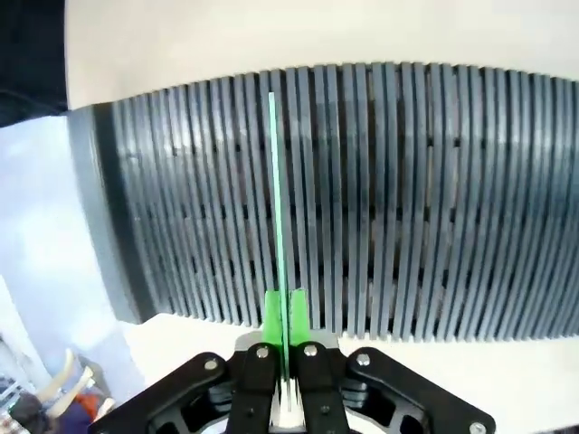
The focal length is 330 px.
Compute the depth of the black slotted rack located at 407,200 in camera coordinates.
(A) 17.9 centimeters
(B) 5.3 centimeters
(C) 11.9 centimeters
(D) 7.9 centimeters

A

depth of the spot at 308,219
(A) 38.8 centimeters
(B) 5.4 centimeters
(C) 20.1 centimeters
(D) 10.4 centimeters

C

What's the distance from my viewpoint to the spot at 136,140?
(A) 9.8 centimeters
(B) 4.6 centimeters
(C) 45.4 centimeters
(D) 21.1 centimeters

D

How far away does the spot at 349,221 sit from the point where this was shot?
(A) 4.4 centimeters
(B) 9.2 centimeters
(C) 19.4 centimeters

C

